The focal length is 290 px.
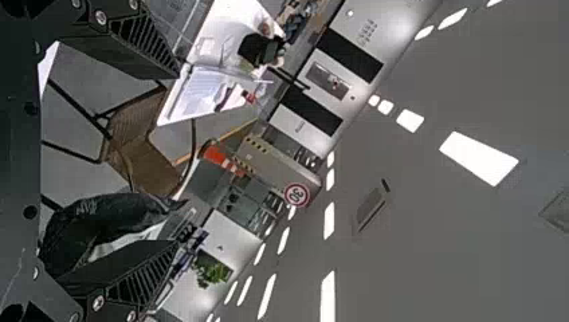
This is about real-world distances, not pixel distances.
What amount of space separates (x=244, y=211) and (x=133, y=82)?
893.0cm

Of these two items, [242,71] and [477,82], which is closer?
[242,71]

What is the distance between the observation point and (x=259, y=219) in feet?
35.096

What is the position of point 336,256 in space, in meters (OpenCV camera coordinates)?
(0.753, 1.443, 4.292)

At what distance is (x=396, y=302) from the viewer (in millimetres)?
2532

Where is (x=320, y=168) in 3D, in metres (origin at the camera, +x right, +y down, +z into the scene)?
(1.170, 0.295, 9.790)

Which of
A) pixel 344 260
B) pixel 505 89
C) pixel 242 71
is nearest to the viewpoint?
pixel 242 71

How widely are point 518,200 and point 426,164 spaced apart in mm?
1502

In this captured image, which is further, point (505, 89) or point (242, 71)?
point (505, 89)

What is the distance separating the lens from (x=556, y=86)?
234.8 centimetres

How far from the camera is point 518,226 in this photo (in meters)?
1.901

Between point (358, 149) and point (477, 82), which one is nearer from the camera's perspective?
point (477, 82)

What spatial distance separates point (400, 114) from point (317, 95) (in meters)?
4.050

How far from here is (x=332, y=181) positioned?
723.1 centimetres

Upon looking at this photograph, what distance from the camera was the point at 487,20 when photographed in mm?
4408

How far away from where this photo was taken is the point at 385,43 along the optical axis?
865.1cm

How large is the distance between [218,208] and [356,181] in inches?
257.15

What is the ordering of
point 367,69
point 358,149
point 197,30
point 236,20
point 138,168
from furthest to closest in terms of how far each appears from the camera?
point 367,69, point 358,149, point 138,168, point 236,20, point 197,30

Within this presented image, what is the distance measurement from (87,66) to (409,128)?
14.224 ft

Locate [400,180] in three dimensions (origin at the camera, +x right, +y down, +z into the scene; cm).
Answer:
(154.2, 27.9, 387.8)

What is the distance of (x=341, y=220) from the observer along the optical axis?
197.28 inches

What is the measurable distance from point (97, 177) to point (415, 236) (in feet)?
9.930

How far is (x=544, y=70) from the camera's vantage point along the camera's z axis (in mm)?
2586
